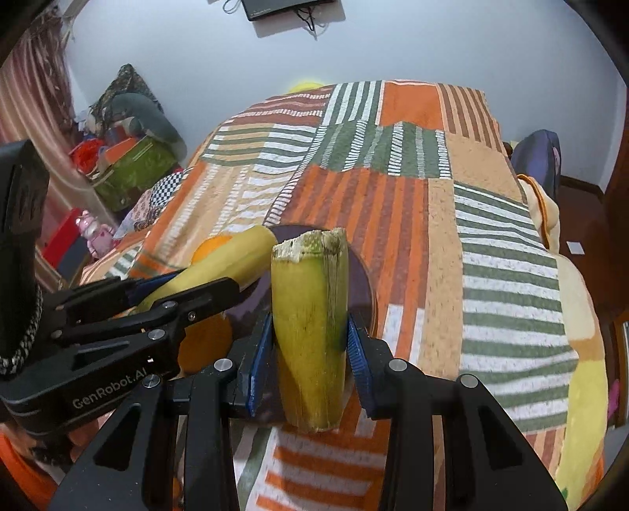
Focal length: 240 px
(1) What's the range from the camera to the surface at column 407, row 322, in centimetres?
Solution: 17.6
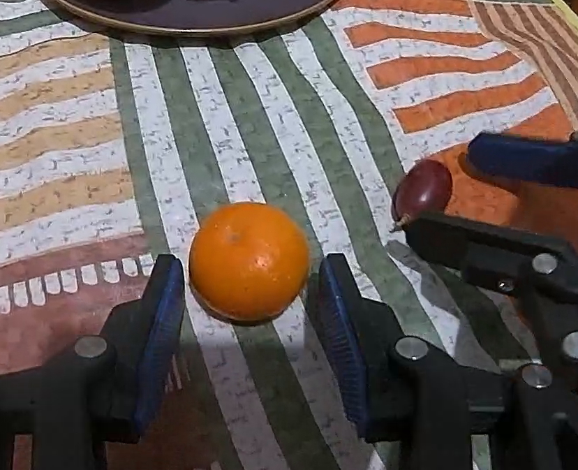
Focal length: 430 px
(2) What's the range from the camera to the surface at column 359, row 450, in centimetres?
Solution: 11.3
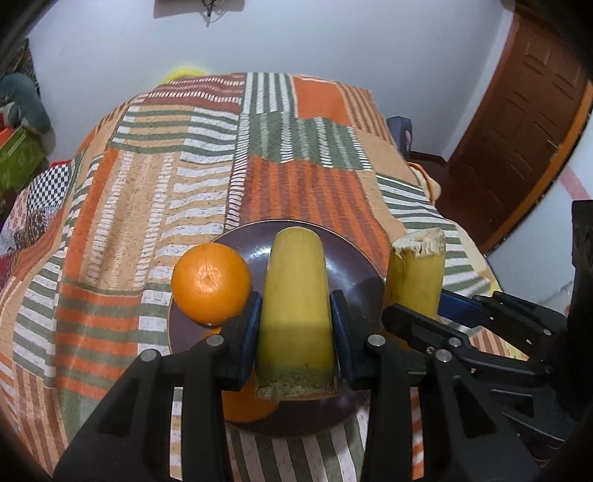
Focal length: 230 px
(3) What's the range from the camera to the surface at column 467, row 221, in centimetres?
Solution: 140.8
